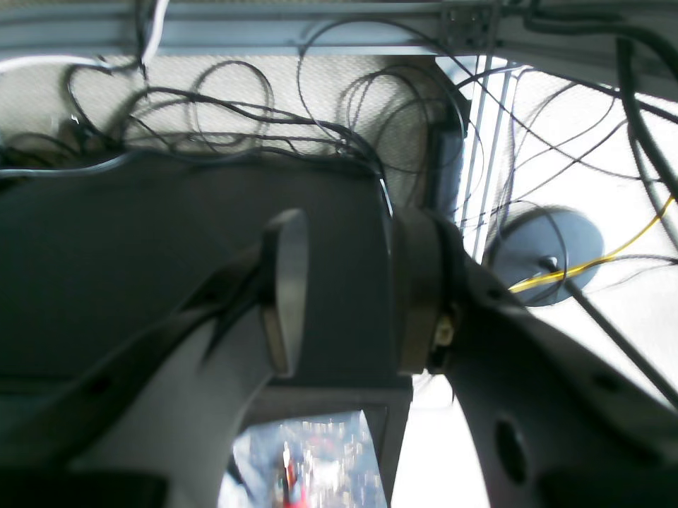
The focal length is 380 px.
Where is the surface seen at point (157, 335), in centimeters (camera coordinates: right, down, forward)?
(-3.4, 1.6, 7.5)

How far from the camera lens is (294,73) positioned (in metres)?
0.611

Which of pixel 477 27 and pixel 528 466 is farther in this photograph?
pixel 477 27

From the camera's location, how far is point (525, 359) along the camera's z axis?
0.069 m

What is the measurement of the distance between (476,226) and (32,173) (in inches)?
27.39

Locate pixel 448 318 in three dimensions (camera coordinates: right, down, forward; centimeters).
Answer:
(2.7, 1.6, 9.2)

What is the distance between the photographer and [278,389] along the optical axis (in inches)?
9.95

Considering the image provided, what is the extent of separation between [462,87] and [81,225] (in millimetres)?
545

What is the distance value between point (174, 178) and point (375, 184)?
0.930 feet

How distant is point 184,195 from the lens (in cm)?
50.3

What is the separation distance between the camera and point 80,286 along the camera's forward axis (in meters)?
0.338

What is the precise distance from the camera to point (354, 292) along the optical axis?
1.097 ft

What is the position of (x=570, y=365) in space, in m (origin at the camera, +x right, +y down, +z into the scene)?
(0.038, 0.019, 0.061)

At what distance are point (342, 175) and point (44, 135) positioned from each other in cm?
53.4

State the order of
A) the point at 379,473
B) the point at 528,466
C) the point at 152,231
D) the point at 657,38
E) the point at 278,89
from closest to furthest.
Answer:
the point at 528,466, the point at 657,38, the point at 379,473, the point at 152,231, the point at 278,89

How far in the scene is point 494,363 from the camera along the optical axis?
7.9cm

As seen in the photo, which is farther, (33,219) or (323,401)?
(33,219)

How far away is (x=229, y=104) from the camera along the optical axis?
641 mm

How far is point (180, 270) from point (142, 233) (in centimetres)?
9.2

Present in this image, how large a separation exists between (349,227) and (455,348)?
1.144ft

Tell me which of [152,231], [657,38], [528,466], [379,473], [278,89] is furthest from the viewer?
[278,89]

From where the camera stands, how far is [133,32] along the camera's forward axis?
557 mm

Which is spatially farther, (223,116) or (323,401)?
(223,116)
